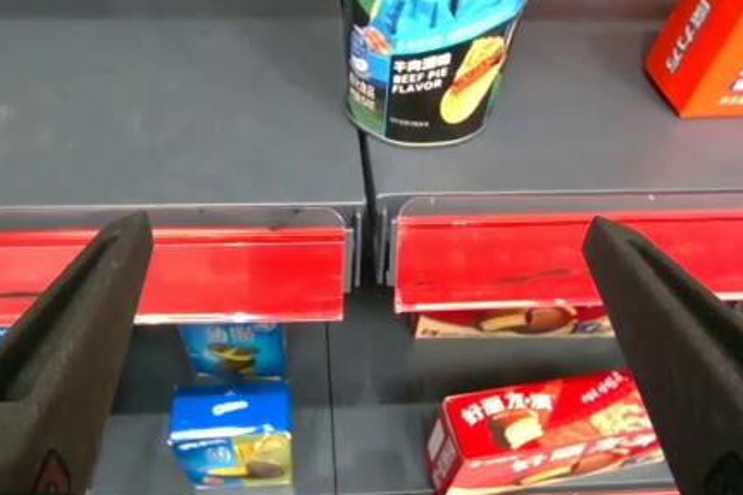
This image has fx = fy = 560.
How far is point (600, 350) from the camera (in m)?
0.61
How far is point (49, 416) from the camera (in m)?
0.08
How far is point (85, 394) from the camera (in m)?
0.09
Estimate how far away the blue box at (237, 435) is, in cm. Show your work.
Physical span ≈ 9.2 cm
Edges: (169, 438), (290, 433)
Span in the image = √((290 - 169)² + (438 - 433)²) = 121 px
Depth = focal length · physical span / span in the image = 560 · 9.2 / 121 = 42.6 cm
